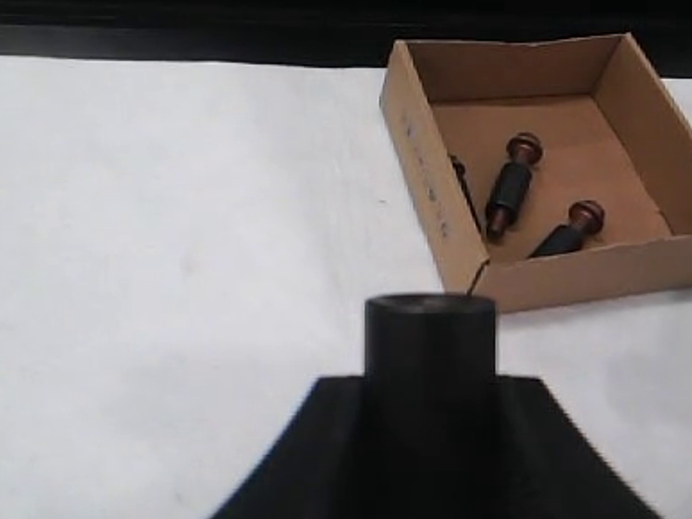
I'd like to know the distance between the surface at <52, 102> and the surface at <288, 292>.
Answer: 16.2 centimetres
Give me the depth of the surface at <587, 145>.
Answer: 50.5 centimetres
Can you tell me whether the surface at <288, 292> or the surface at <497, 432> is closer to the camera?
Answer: the surface at <497, 432>
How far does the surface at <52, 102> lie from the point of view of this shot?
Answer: 46.4 centimetres
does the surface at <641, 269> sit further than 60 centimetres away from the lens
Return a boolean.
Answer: false
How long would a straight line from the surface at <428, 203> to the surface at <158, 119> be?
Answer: 14.9 centimetres
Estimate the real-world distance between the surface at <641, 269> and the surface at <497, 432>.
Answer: 34.2 centimetres
